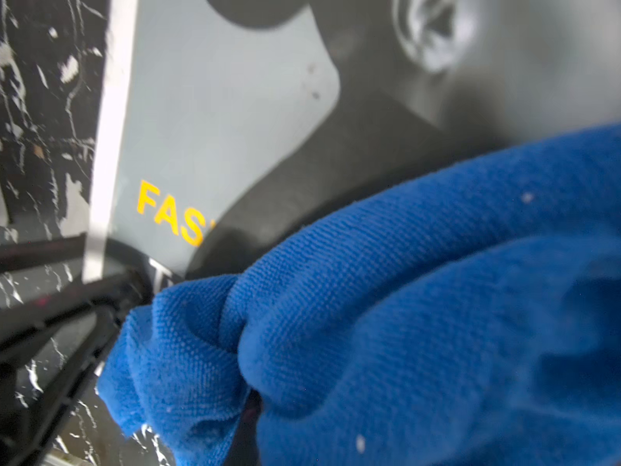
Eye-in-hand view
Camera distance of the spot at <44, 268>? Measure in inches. 5.9 inches or so.
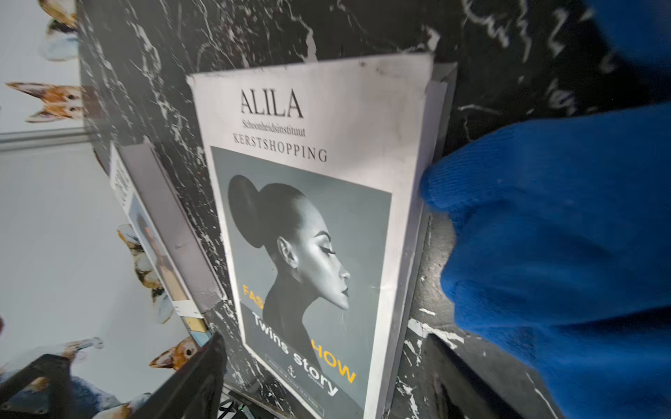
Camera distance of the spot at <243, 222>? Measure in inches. 7.4 inches or so.
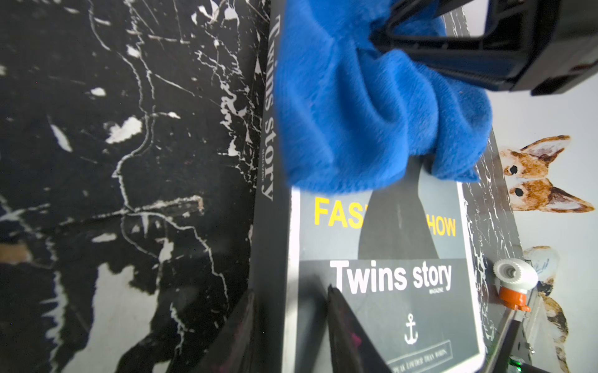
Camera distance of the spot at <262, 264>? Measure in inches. 3.8 inches or so.
